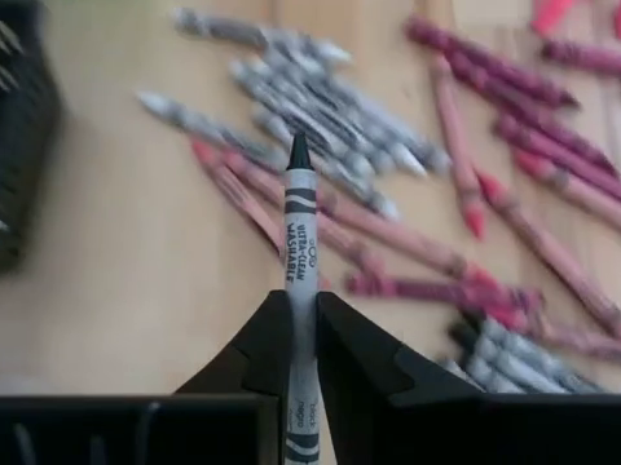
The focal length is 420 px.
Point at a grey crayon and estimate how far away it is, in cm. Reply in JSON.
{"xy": [170, 110], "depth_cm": 19.6}
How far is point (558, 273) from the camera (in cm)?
17.7
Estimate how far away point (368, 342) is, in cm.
7.6
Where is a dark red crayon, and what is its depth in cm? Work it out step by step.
Location: (497, 92)
Edges: (449, 60), (616, 170)
Apparent span = sqrt((616 - 449)**2 + (170 - 60)**2) = 200 px
True span ~ 9.1 cm
Distance from the camera = focal length * true span / apparent span = 420 * 9.1 / 200 = 19.1 cm
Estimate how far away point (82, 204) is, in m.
0.19
